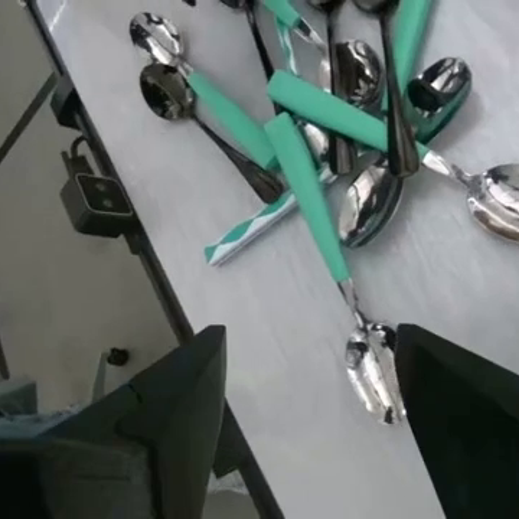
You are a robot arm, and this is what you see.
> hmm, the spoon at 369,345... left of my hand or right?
Right.
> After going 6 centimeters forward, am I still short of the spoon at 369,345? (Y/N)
Y.
